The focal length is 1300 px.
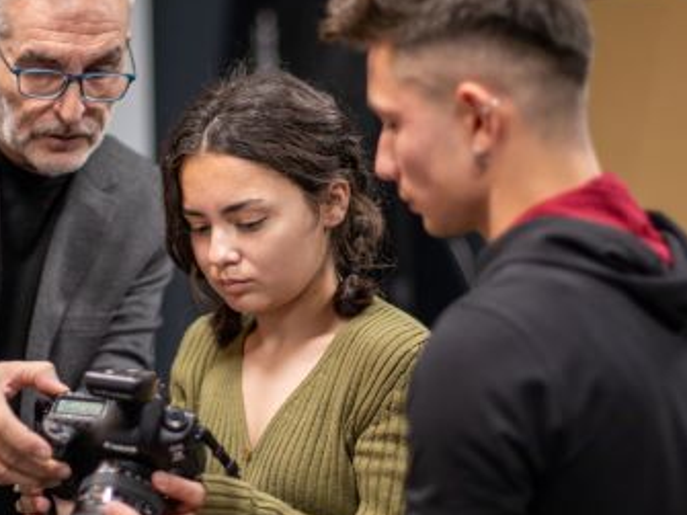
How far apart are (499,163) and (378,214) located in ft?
1.88

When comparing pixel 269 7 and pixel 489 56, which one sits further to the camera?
pixel 269 7

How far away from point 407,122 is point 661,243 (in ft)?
0.83

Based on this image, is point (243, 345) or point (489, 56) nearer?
point (489, 56)

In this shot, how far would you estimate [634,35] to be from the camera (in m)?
4.11

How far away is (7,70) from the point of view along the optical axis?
65.1 inches

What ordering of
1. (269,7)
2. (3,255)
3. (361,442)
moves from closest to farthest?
(361,442) → (3,255) → (269,7)

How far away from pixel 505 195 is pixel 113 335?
85cm

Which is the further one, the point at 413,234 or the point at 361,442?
the point at 413,234

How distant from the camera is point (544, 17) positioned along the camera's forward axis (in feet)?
3.48

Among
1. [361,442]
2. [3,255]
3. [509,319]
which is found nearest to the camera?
[509,319]

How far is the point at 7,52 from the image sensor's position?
1651 mm

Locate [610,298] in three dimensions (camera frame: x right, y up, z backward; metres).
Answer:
(0.21, -0.03, -1.02)

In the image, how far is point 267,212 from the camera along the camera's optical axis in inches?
59.7

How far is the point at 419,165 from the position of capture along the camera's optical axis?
108 cm

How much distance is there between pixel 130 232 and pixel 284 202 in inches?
14.5

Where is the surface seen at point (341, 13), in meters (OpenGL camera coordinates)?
(0.00, 0.21, -1.13)

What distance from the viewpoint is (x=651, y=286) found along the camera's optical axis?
103 cm

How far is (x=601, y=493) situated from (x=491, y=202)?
0.25 m

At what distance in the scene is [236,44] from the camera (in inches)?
168

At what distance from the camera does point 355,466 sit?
1425mm

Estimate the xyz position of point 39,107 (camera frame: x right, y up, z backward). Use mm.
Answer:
(-388, 191, -1642)

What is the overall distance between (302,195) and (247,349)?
0.22m
